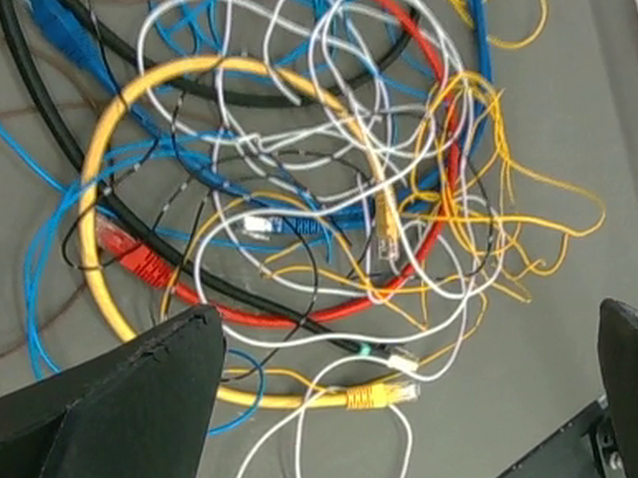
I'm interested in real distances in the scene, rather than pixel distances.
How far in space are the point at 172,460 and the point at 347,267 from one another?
0.830ft

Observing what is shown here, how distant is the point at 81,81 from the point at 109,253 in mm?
79

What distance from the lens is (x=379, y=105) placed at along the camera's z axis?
1.276ft

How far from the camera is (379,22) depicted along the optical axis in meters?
0.394

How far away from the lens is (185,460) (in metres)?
0.131

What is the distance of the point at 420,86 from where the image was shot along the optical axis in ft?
1.341

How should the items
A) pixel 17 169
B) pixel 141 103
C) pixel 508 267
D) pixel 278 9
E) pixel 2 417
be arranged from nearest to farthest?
pixel 2 417 → pixel 17 169 → pixel 141 103 → pixel 278 9 → pixel 508 267

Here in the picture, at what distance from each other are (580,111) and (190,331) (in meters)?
0.448

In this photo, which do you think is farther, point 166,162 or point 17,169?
point 166,162

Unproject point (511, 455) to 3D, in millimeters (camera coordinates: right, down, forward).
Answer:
(134, 151, 437)

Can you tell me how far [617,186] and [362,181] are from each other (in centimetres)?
26.3

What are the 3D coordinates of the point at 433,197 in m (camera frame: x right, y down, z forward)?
(0.073, -0.026, 0.403)

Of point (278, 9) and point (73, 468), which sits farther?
point (278, 9)

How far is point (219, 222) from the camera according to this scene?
13.19 inches

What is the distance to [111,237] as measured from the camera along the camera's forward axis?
0.303m

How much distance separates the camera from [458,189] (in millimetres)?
417

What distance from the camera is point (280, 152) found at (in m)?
0.352

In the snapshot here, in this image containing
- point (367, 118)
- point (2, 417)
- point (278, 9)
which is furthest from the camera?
point (367, 118)

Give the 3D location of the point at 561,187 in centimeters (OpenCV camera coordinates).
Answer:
(18.6, -4.0, 47.9)

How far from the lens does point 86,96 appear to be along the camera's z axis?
307 mm

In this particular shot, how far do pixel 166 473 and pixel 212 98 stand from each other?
0.242 metres

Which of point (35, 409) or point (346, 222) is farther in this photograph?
point (346, 222)

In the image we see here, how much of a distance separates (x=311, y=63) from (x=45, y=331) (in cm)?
18.4
